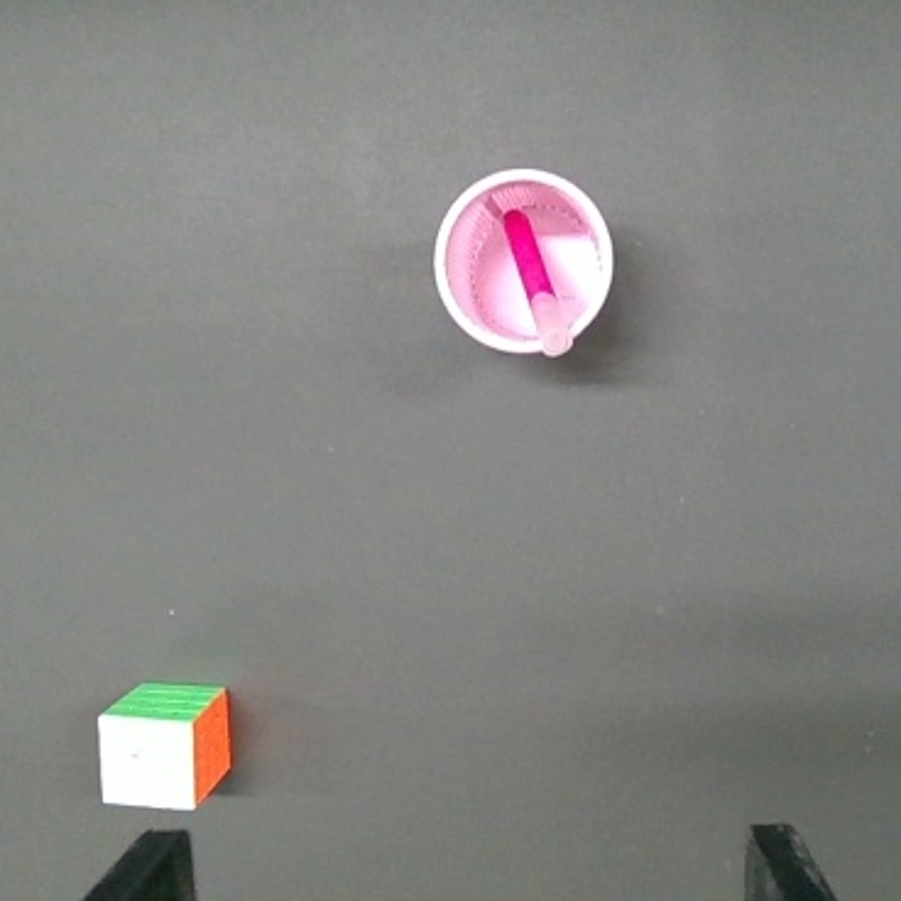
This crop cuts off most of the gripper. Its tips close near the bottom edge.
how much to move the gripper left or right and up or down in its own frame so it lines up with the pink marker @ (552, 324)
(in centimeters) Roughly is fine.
Shift 2 cm to the right and 14 cm up.
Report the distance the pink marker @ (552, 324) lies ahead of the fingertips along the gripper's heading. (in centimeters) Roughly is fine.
32 cm in the pointing direction.
